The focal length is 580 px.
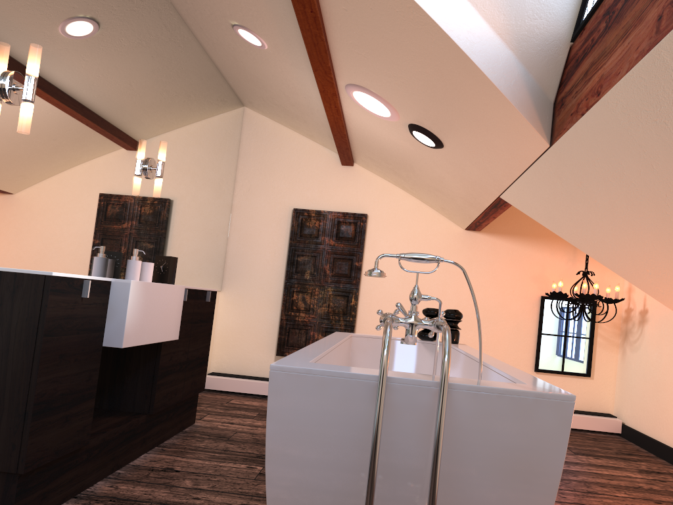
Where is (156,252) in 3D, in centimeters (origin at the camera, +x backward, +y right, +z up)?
(-360, -111, 15)

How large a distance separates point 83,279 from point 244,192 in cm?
318

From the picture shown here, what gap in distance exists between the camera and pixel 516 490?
1566mm

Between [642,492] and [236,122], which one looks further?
[236,122]

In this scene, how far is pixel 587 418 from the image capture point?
4573 mm

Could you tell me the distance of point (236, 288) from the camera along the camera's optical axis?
5.10 m

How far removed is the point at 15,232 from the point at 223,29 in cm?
190

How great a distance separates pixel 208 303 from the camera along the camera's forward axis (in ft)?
11.7

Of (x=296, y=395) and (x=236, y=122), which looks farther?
(x=236, y=122)

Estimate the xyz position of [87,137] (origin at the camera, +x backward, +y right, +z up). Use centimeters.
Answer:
(-268, -115, 64)

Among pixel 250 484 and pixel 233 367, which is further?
pixel 233 367

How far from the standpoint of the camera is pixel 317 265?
16.4 ft

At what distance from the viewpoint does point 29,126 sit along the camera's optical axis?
213 cm

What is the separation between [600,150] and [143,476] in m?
2.28

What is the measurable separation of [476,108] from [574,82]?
444 mm

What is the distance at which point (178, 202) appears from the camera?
388cm

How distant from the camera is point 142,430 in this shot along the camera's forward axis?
9.34 feet

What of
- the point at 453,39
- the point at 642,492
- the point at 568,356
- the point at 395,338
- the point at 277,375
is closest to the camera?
the point at 277,375

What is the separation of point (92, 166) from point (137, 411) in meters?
1.21

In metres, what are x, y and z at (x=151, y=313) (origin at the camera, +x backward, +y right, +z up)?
(-2.51, -0.80, -0.16)

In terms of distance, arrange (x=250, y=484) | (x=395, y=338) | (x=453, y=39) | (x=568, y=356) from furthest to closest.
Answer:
(x=568, y=356) > (x=395, y=338) > (x=250, y=484) > (x=453, y=39)

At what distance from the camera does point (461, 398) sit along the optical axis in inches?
60.1

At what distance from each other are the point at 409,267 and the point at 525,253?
0.98m
